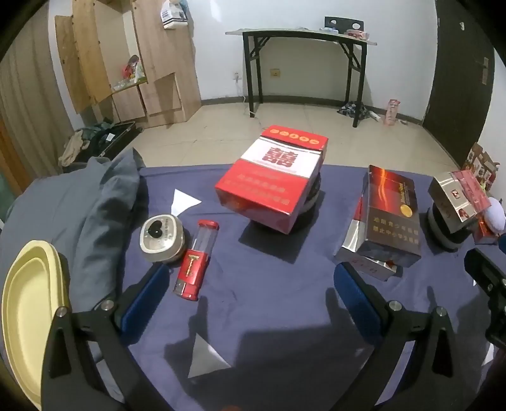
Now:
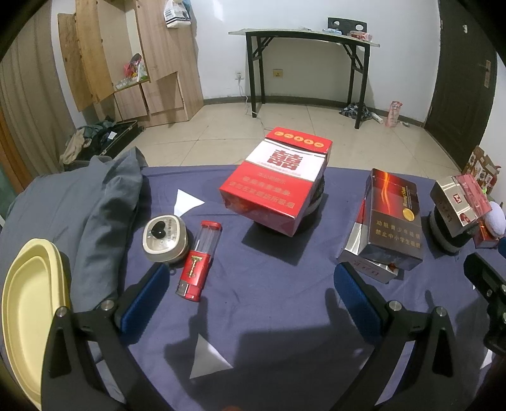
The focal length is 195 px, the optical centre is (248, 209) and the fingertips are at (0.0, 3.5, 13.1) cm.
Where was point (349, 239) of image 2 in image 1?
[346, 237]
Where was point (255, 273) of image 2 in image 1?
[252, 271]
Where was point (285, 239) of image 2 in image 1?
[282, 237]
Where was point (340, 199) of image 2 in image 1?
[337, 196]
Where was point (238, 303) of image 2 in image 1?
[236, 301]
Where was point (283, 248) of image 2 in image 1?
[280, 246]
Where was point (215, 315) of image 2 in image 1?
[212, 314]
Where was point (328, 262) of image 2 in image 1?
[325, 260]
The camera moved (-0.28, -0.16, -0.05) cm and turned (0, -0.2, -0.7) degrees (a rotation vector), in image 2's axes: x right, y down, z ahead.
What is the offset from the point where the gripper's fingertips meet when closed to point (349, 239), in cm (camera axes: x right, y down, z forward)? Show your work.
Same point in image 1: (346, 237)
Lens distortion: too large to triangulate
Depth ≈ 14.4 cm
Right of the camera ≈ 8.4 cm
Down from the camera ≈ 2.5 cm
Offset = (right, down, depth) - fingertips = (8.4, 2.5, 14.4) - (0.0, 3.5, 13.1) = (8.4, -1.0, 1.3) cm
Would the fingertips close on that exact spot? no
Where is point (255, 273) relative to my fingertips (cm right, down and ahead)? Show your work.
Same point in image 1: (252, 271)
Lens distortion: small
Corrected for the turn = (252, 271) rotated by (0, 0.2, 0.7) degrees = (252, 271)
Shift in x = 252 - 255 = -3 px, too small to triangulate
Depth ≈ 15.9 cm
Right of the camera ≈ 0.6 cm
Down from the camera ≈ 5.4 cm
Offset = (right, down, depth) - fingertips = (0.6, 5.4, 15.9) - (0.0, 3.5, 13.1) = (0.6, 1.9, 2.8) cm
Would the fingertips close on that exact spot? no
